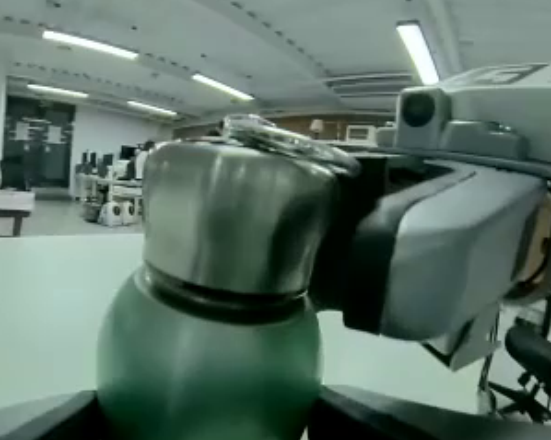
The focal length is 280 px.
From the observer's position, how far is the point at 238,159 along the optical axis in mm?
64

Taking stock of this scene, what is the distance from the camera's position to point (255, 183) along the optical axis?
0.07 meters

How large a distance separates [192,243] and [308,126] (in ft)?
17.10

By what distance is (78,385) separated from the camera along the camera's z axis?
12.4cm

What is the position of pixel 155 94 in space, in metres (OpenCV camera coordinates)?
(-2.185, -2.493, 4.872)

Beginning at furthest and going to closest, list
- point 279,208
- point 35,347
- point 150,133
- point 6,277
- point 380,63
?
point 150,133 → point 380,63 → point 6,277 → point 35,347 → point 279,208

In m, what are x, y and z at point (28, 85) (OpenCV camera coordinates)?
(-4.155, -2.609, 3.527)

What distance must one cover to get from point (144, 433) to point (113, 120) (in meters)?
5.74

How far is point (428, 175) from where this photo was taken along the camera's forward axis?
0.12 meters

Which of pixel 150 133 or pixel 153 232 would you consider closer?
pixel 153 232

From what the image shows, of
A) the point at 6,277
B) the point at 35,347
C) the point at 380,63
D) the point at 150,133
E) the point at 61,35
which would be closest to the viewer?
the point at 35,347

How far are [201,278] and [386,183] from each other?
0.316 feet

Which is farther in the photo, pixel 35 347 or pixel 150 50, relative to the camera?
pixel 150 50

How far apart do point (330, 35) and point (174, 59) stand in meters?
2.36

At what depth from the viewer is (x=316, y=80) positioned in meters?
4.04

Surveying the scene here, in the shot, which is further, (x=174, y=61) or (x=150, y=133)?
(x=150, y=133)

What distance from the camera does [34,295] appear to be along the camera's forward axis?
204 millimetres

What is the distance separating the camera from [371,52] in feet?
10.85

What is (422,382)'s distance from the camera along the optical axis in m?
0.22

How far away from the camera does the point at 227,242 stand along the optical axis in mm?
66

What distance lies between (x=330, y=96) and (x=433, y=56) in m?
2.29

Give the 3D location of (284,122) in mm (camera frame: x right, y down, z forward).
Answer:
(208, -1821, 5229)

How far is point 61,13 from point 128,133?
2566 millimetres
